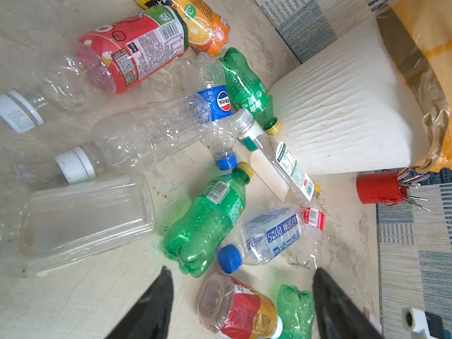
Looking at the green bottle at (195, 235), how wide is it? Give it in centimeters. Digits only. 6
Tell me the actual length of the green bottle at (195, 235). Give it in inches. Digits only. 6
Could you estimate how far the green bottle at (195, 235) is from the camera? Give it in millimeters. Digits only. 245
